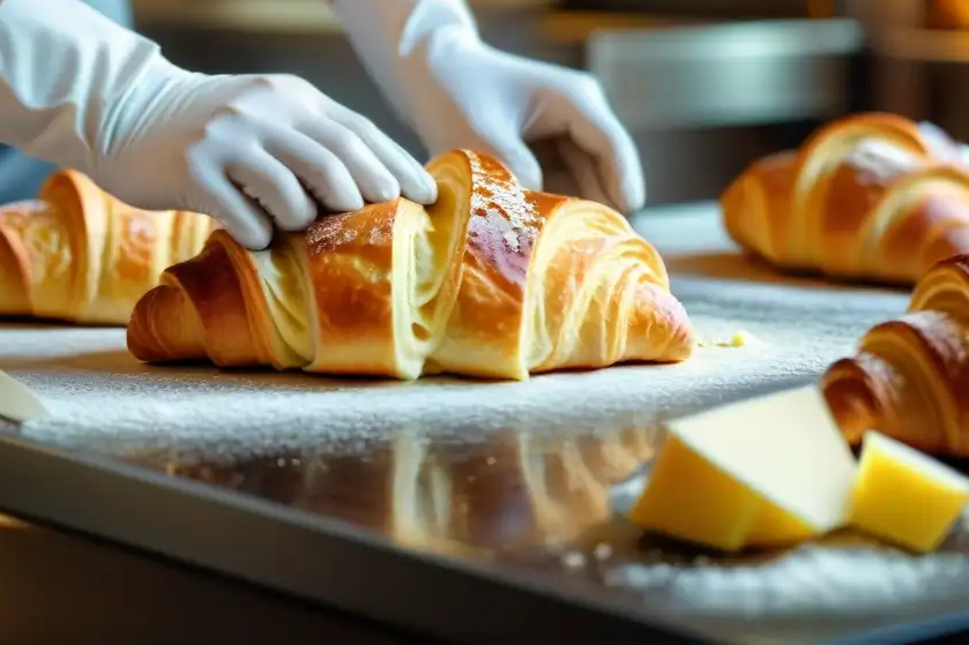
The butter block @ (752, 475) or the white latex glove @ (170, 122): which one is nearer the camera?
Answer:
Should be the butter block.
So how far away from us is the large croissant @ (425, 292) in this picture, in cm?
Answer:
Estimated at 83.8 cm.
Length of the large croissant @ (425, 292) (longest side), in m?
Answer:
I'd guess 0.166 m.
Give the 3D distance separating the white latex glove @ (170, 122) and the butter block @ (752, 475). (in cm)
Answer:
They're about 28.8 cm apart.
